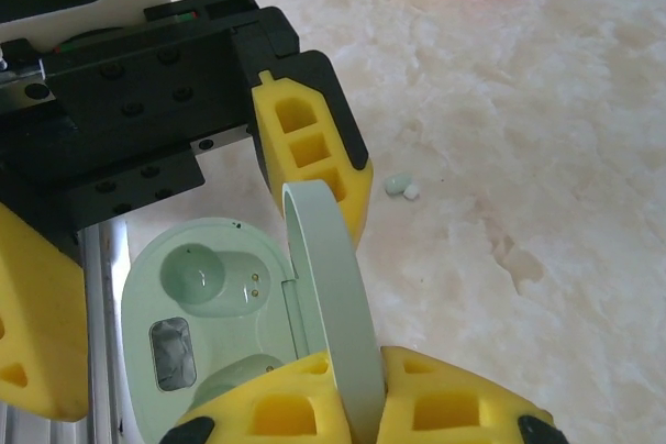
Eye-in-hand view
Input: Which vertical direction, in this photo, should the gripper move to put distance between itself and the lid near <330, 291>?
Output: down
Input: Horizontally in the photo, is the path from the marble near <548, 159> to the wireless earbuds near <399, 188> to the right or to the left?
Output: left
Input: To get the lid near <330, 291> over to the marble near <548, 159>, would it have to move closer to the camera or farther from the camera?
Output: farther
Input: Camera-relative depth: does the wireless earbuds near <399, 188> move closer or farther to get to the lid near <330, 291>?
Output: closer
